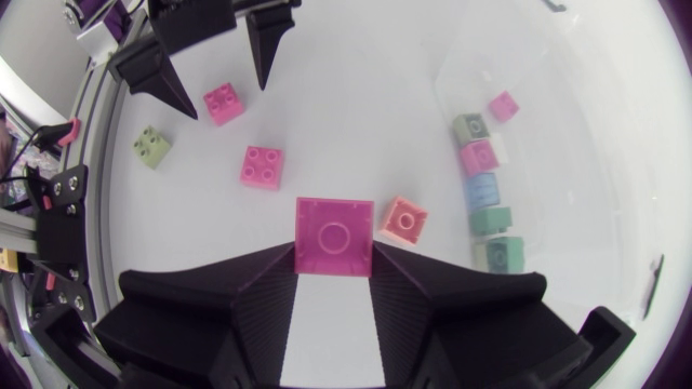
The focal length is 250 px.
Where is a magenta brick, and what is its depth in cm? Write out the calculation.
Location: (333, 231)
Endpoints: (296, 235), (371, 238)
Apparent size = √((371 - 296)² + (238 - 235)²) = 75 px
Physical size ≈ 3.1 cm
Distance = focal length × physical size / apparent size = 250 × 3.1 / 75 = 10.3 cm
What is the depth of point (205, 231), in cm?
19.2
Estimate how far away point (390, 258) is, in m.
0.07
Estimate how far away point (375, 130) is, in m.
0.24
